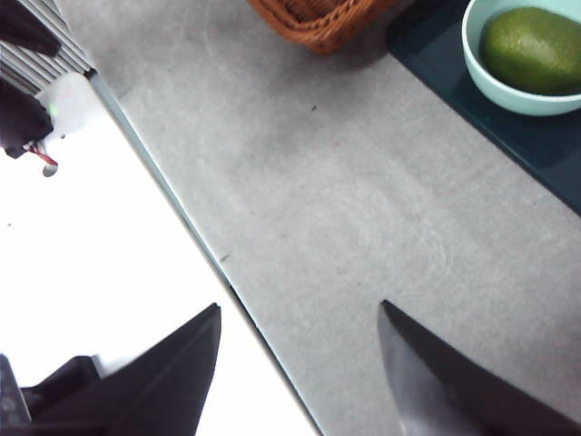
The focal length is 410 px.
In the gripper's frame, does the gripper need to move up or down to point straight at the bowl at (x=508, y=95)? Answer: In gripper coordinates, pointing straight at the bowl at (x=508, y=95) requires the gripper to move up.
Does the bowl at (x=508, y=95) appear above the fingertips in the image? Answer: Yes.
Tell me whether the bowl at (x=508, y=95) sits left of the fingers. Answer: No
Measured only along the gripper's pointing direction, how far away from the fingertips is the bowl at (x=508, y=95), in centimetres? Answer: The approach-axis offset between the TCP and the bowl at (x=508, y=95) is 19.6 centimetres.
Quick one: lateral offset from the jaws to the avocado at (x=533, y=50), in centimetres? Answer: For the fingers to line up with the avocado at (x=533, y=50), the hand should shift 16.6 centimetres to the right.
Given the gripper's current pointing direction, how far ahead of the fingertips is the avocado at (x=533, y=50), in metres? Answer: For the fingertips to be even with the avocado at (x=533, y=50), the arm must advance 0.209 metres.
